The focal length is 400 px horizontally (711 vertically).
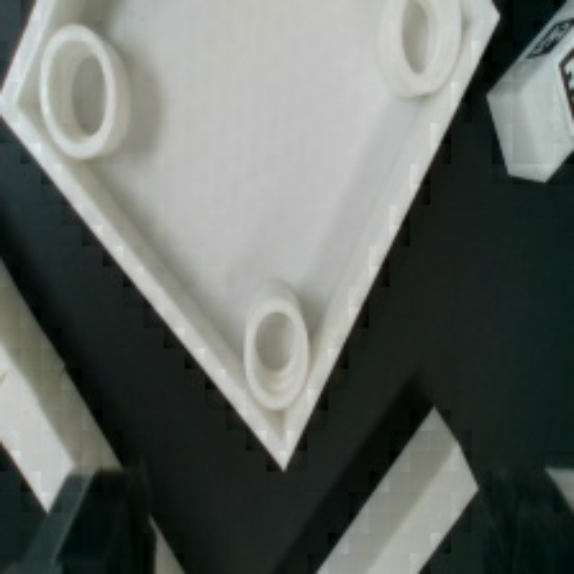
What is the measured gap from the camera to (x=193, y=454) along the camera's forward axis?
23.1 cm

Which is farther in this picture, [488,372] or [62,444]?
[488,372]

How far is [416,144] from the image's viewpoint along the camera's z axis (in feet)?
0.67

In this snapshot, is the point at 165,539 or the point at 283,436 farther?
the point at 165,539

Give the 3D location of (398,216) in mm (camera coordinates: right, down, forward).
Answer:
(53, -18, 198)

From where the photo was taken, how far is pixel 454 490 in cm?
22.2

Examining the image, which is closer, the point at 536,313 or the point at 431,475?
the point at 431,475

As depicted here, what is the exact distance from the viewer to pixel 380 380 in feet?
0.78

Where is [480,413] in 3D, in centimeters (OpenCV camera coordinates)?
(11.6, 4.5, 24.9)

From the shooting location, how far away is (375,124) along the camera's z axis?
218 millimetres

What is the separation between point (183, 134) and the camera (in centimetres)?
21.0

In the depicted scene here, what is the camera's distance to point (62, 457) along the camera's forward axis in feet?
0.66

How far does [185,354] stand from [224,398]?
2.6cm

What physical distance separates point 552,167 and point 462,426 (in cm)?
9.7

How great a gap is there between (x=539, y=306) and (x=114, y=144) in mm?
244

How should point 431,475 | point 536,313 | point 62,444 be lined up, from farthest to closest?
point 536,313 > point 431,475 > point 62,444

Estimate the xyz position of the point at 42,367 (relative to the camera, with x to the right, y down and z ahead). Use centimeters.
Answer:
(-12.7, 2.4, 20.7)

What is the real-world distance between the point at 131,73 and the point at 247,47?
58 mm

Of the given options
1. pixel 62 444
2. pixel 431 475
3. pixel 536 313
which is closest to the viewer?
pixel 62 444

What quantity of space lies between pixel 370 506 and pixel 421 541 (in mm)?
30

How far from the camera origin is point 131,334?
0.22 m

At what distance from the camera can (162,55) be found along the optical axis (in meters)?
0.20

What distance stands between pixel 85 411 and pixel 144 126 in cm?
9.2
